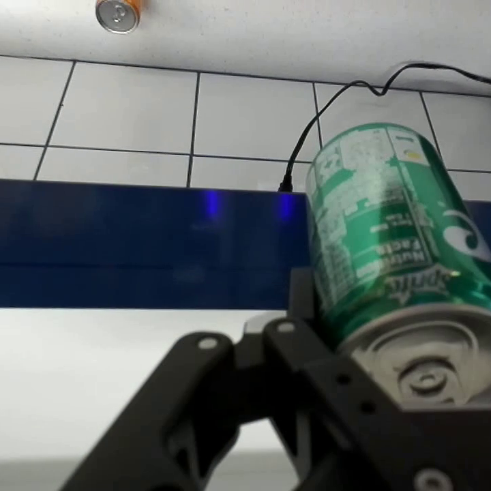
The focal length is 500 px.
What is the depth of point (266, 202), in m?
0.268
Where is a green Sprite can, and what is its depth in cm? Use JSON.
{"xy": [417, 305], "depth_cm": 12.4}
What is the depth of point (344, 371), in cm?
9.6
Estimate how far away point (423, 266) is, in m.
0.132
